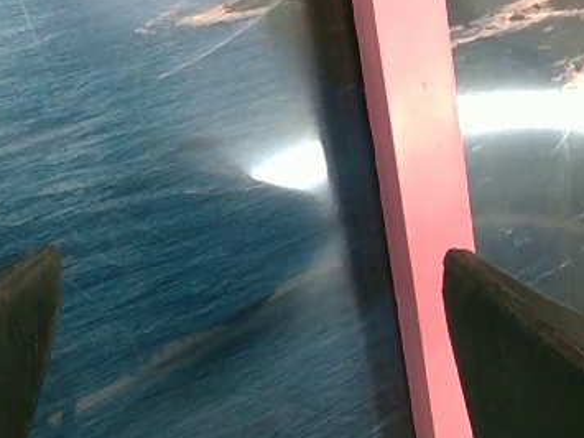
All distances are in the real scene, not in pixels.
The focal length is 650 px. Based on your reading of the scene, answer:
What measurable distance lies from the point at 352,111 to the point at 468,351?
0.075 m

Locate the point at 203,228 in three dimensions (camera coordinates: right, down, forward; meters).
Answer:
(-0.023, 0.002, 0.167)

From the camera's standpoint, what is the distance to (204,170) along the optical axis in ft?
0.539

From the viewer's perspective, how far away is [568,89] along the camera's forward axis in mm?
210

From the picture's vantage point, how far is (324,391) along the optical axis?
0.627ft

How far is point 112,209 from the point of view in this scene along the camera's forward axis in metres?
0.158

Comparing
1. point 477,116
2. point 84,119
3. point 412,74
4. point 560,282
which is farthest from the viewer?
point 560,282

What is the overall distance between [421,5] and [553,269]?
0.102 m

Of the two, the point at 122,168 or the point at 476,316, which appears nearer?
the point at 476,316

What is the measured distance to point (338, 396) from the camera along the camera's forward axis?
19.3 centimetres

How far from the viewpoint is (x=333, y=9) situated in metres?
0.170

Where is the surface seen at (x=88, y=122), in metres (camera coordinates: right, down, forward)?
(-0.049, -0.023, 0.152)

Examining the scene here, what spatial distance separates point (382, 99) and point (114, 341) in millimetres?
94

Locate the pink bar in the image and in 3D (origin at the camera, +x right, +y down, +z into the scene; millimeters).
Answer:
(398, 191), at (30, -8, 180)

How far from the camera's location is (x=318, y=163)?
0.176 m

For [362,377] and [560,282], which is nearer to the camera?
[362,377]

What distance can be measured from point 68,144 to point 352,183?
0.077m

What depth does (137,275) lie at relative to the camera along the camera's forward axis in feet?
0.535
